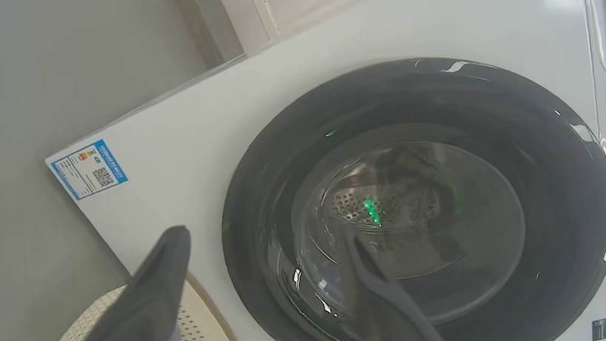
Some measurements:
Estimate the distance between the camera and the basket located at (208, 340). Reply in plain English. The basket located at (208, 340) has a depth from the camera of 25.3in.
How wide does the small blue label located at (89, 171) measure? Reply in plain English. In reality, the small blue label located at (89, 171) is 2.7in wide.
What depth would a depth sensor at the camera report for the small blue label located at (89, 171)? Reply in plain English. The scene depth at the small blue label located at (89, 171) is 21.2in.
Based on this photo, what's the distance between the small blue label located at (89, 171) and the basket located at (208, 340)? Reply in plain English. Measured in 3D, the distance from the small blue label located at (89, 171) to the basket located at (208, 340) is 13.7in.
